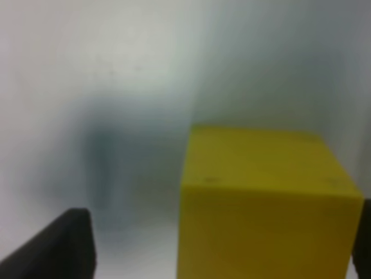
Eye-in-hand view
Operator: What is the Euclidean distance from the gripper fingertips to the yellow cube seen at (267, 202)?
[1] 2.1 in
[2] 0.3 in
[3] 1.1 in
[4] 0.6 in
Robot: 3
